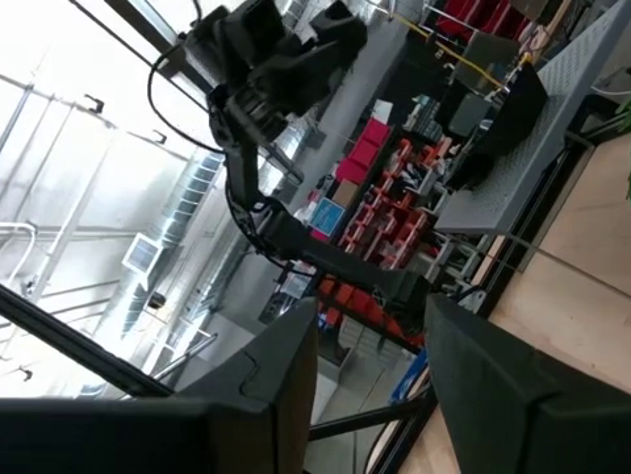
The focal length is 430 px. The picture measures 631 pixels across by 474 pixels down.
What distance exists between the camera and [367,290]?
0.729 metres

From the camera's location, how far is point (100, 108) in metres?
2.606

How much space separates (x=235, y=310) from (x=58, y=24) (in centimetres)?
303.2

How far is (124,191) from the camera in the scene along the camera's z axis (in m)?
3.208

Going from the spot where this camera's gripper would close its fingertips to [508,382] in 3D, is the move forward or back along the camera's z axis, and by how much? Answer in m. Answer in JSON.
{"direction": "back", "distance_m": 0.045}

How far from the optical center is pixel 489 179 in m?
0.474

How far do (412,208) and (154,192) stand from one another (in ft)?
7.687

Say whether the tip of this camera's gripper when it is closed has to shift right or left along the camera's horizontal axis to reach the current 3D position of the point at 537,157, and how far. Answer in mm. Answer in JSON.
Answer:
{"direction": "right", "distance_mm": 178}

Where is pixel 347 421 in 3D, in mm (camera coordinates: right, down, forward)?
(56, 319, 725)

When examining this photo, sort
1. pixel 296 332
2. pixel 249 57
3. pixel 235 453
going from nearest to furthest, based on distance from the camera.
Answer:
1. pixel 235 453
2. pixel 296 332
3. pixel 249 57

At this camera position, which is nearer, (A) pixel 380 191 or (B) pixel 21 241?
(A) pixel 380 191

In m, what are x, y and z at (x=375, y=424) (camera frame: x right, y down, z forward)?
(0.103, 0.321, 0.717)

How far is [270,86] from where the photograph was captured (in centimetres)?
40.6

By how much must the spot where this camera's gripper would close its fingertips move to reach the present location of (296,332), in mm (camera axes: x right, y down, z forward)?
(-17, -1, -27)

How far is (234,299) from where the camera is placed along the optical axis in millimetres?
4497

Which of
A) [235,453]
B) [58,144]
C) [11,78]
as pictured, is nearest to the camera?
[235,453]

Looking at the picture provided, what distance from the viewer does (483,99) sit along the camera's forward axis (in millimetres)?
2090

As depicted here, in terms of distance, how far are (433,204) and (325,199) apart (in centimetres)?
57.1

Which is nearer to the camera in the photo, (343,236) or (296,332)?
(296,332)

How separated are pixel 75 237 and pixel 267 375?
3278 mm

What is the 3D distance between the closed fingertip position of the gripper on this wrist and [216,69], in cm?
45.7

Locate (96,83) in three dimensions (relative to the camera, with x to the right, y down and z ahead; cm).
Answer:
(-129.7, -90.8, 252.7)

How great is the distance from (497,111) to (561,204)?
1.014 feet

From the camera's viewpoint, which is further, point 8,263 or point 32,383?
point 32,383

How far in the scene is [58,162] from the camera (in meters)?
2.556

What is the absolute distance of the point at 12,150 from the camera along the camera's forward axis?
7.334 ft

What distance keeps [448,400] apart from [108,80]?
299.9 centimetres
